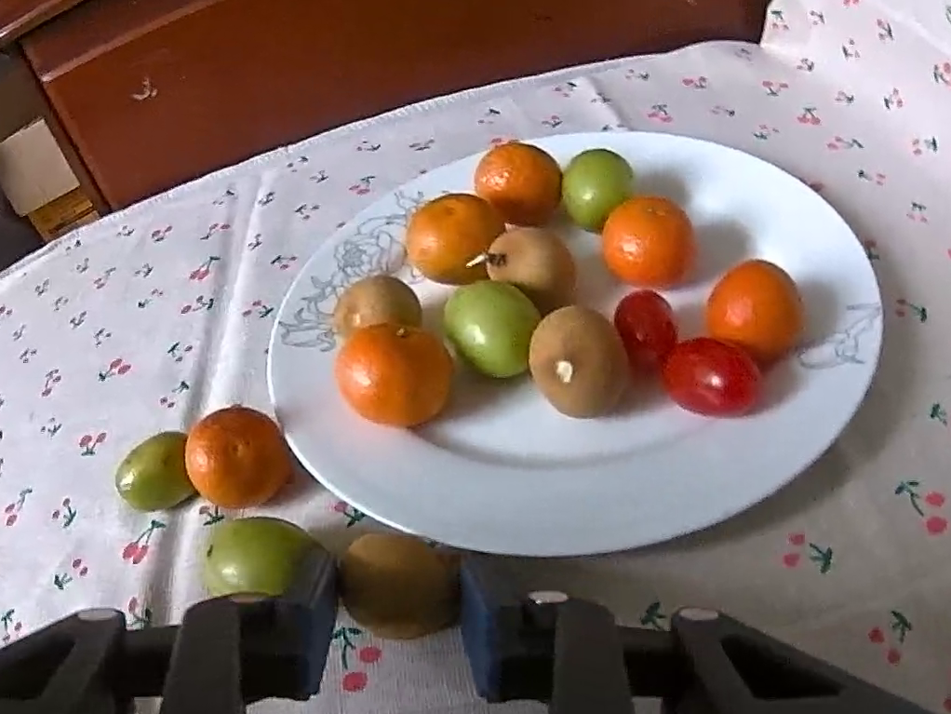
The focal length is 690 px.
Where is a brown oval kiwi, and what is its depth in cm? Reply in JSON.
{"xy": [401, 584], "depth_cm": 13.7}
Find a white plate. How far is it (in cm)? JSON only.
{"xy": [590, 504], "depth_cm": 16.4}
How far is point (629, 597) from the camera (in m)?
0.153
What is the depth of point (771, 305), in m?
0.167
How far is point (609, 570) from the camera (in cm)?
16.0
